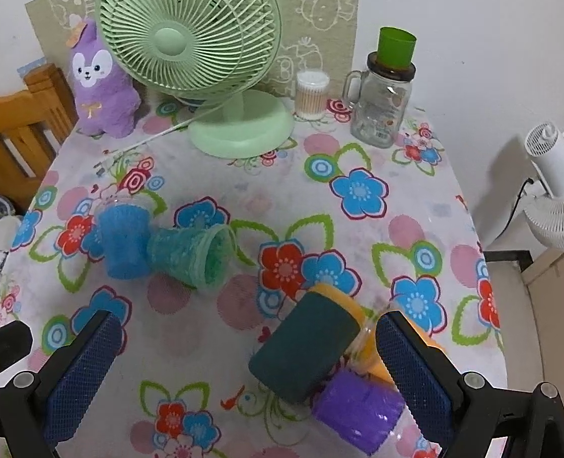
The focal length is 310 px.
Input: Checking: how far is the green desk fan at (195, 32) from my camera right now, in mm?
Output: ~247 millimetres
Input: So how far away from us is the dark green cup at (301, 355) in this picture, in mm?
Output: ~254 millimetres
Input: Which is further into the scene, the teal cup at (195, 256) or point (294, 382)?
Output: the teal cup at (195, 256)
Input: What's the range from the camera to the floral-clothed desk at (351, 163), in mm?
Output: ~452 millimetres
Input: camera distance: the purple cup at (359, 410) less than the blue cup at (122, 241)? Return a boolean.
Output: true
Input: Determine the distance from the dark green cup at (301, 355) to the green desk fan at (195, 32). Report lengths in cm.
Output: ~31.4 centimetres
